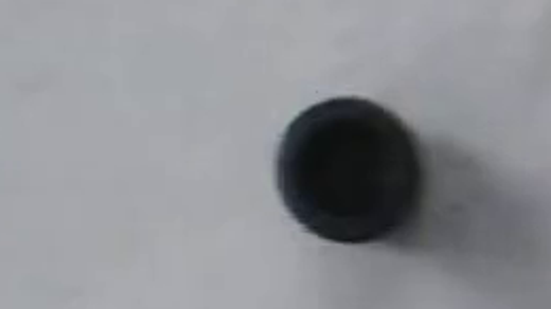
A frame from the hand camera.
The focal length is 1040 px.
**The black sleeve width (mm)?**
In reality, the black sleeve is 18 millimetres wide.

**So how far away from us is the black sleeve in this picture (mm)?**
The range from the camera to the black sleeve is 129 millimetres.

